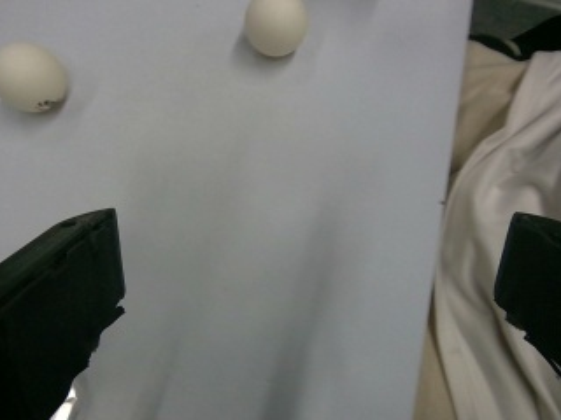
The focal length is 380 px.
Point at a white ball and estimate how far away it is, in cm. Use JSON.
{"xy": [27, 72], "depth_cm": 21.5}
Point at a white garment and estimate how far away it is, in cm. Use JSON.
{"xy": [556, 168], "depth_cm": 24.7}
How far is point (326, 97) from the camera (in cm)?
25.1
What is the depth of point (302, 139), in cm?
24.0
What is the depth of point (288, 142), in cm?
23.9
